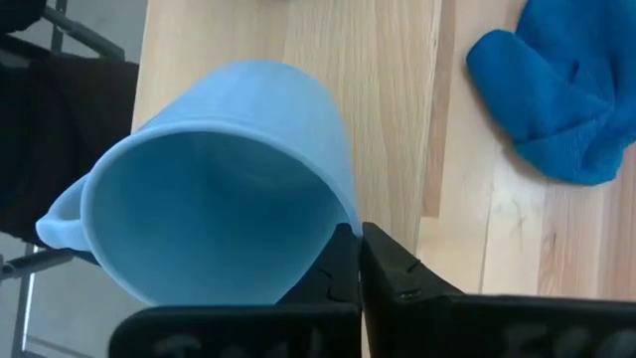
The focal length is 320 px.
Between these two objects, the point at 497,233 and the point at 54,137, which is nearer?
the point at 497,233

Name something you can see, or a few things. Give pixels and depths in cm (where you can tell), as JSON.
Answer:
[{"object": "handle", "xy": [56, 224]}, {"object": "pale shelf panel", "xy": [388, 118], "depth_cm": 17.8}, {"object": "light blue mug", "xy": [219, 189], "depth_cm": 16.6}]

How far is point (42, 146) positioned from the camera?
0.62 m

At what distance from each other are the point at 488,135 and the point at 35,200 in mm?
786

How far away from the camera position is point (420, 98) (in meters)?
0.17

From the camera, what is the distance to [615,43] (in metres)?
0.26

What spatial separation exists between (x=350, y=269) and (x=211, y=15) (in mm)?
204

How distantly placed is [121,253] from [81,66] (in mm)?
791

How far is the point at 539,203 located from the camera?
286 mm

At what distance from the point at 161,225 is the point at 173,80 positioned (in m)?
0.12

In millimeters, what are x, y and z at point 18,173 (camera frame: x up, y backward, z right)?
(13, -588, -554)

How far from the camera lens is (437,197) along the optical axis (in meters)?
0.31

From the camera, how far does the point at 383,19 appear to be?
181 mm

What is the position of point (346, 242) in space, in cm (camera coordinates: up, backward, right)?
(-1.7, -8.9, 0.8)

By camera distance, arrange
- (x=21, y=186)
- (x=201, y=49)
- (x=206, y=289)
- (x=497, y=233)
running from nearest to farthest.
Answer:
(x=206, y=289) → (x=201, y=49) → (x=497, y=233) → (x=21, y=186)

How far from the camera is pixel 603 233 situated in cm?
27.2

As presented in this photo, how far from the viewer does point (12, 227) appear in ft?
2.09

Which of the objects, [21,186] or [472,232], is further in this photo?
[21,186]
